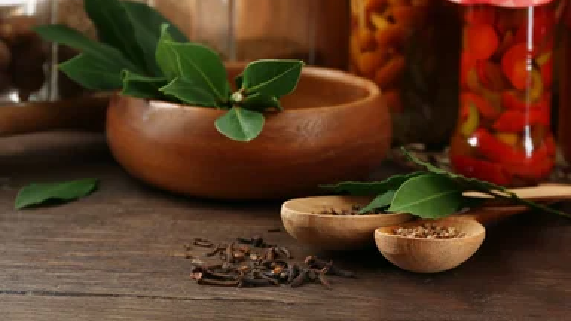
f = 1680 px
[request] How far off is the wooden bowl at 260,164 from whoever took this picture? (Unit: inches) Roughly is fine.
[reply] Maybe 33 inches.
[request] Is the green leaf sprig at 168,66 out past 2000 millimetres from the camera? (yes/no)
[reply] No
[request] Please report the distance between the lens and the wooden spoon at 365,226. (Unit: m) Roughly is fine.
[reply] Roughly 0.78 metres.
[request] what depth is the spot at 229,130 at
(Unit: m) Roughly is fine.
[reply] Approximately 0.82 metres.
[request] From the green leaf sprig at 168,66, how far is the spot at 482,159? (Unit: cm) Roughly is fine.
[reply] Straight line: 17 centimetres.
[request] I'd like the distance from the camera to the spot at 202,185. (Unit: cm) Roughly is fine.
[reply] It's about 86 centimetres away.
